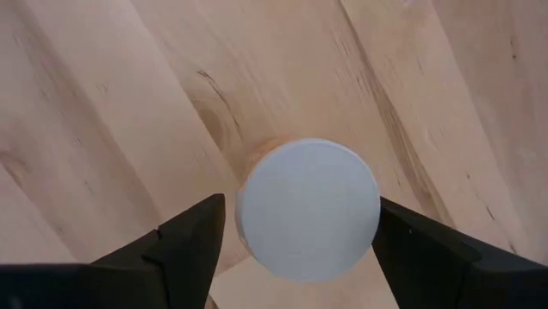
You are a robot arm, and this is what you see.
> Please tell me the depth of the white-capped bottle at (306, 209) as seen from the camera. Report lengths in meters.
0.085 meters.
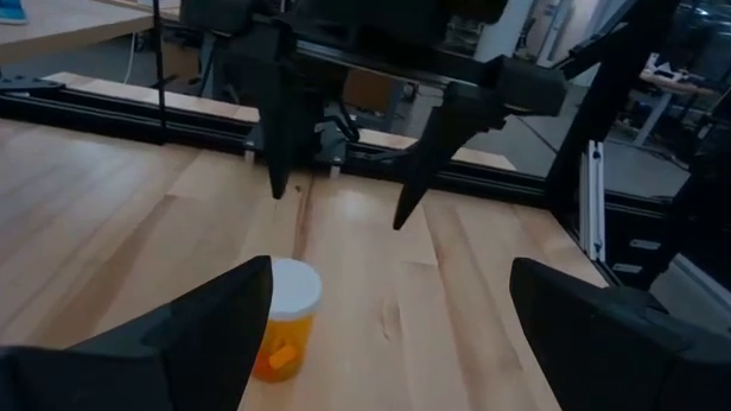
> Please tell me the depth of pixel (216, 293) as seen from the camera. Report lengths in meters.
0.078 meters.
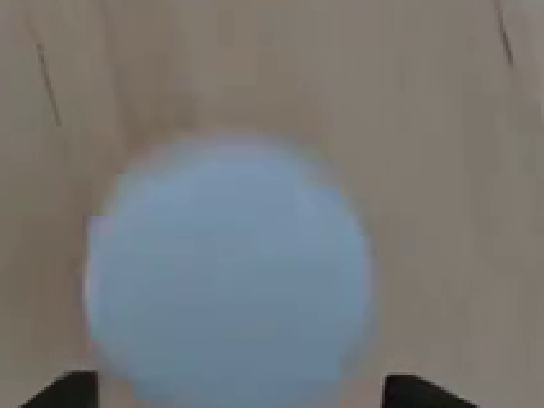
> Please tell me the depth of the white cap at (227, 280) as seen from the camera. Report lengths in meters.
0.105 meters.
